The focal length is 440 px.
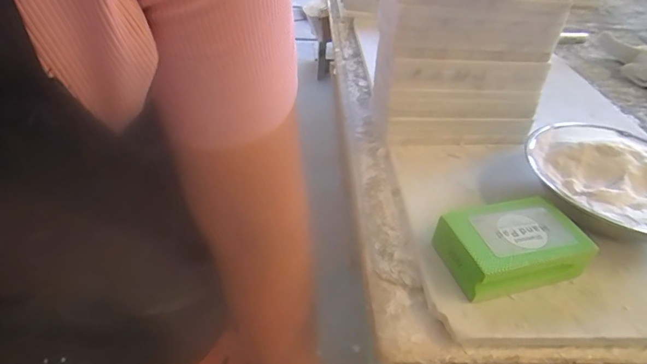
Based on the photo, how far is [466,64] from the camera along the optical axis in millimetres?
399

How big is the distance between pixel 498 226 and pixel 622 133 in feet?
0.641

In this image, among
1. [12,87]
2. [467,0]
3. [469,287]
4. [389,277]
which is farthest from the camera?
[467,0]

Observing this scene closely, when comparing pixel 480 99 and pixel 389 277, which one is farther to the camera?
pixel 480 99

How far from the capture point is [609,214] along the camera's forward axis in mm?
320

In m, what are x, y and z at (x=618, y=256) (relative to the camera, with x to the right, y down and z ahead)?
(0.230, 0.058, 0.341)

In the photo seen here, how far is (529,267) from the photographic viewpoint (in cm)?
28.6

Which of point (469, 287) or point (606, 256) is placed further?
point (606, 256)

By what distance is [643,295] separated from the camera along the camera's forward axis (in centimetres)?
31.3

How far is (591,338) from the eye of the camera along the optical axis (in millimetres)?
282

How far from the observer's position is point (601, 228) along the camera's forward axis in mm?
324

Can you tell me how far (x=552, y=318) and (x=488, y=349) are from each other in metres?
0.047

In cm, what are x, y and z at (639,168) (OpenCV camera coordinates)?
(25.5, -1.1, 35.2)

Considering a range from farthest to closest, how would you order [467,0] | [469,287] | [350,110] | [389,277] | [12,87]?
[350,110]
[467,0]
[389,277]
[469,287]
[12,87]

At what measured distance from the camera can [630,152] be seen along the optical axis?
359mm

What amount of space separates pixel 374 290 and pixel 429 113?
193 millimetres

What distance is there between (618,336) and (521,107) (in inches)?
9.01

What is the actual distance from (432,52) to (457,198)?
0.434 feet

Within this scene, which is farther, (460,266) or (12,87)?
(460,266)

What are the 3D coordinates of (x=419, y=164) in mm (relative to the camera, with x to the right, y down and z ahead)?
(92, -17, 416)

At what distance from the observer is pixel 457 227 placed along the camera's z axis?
0.308 metres

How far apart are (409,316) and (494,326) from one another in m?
0.055

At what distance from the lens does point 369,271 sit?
33.1 cm
